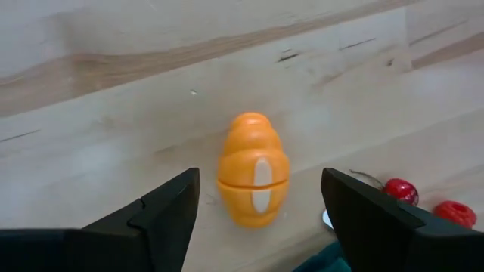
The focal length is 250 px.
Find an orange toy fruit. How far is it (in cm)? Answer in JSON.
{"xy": [252, 182], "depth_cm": 13.2}
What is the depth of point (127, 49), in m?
0.139
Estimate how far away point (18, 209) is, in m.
0.144
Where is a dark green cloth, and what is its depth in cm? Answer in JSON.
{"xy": [327, 261], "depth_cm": 16.6}
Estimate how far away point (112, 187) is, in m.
0.151
